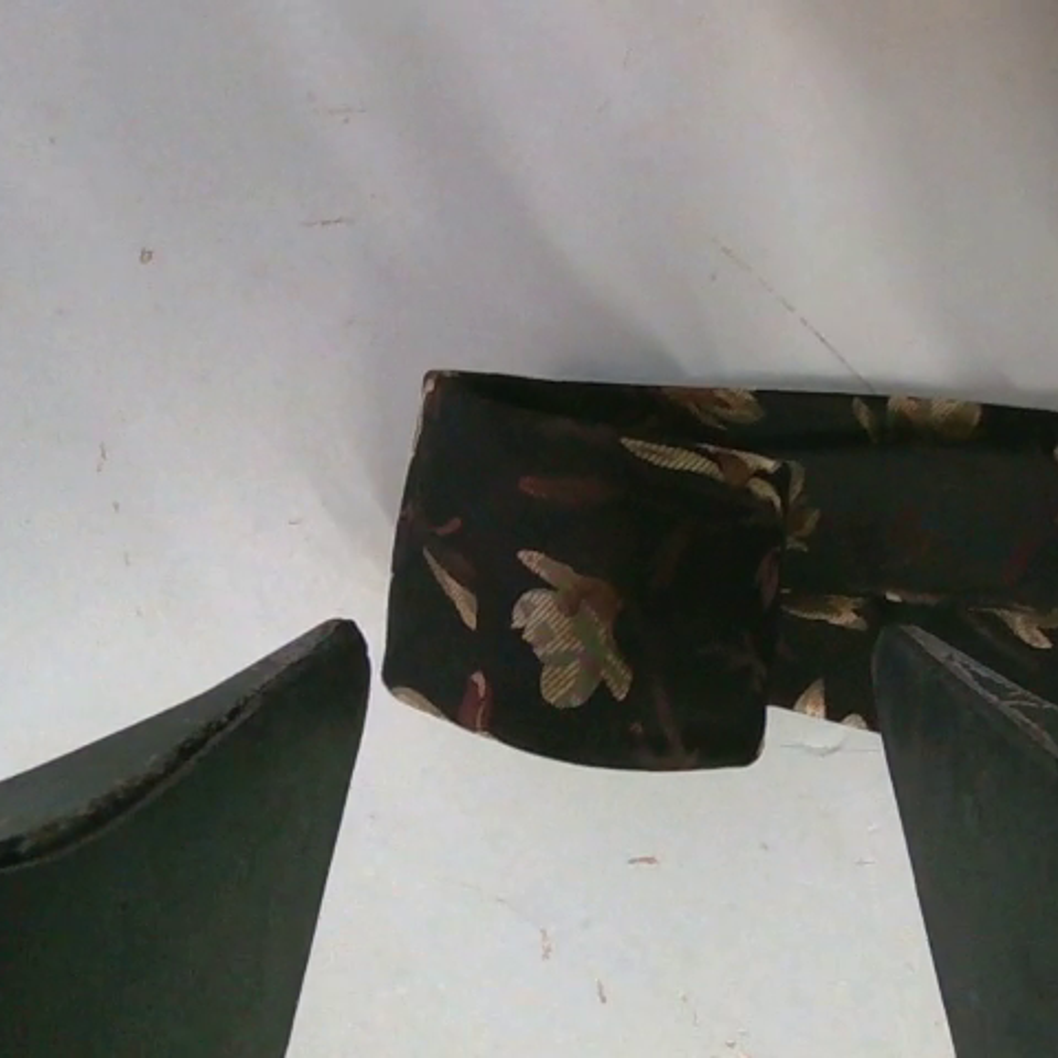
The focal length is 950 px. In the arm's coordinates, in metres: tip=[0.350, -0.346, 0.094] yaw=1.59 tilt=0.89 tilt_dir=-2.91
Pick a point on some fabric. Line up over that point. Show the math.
Fabric: at (671, 541)
Going straight down, the gripper lands at: (629, 635)
Gap right in the picture ≈ 0.007 m
Gap up in the picture ≈ 0.016 m
Picture right, in the arm's axes = (cos(yaw), sin(yaw)) = (cos(1.59), sin(1.59)) = (-0.019, 1.000)
Picture up, in the arm's axes = (-sin(yaw), cos(yaw)) = (-1.000, -0.019)
Move = gap right × picture right + gap up × picture up = 0.007 × (-0.019, 1.000) + 0.016 × (-1.000, -0.019) = (-0.016, 0.007) m
New position = tip + move = (0.350, -0.346) + (-0.016, 0.007) = (0.334, -0.339) m
Distance to move = √((-0.016)² + 0.007²) = 0.017 m
Lined up before the move (within 0.02 m)? 0.017 < 0.02, so yes
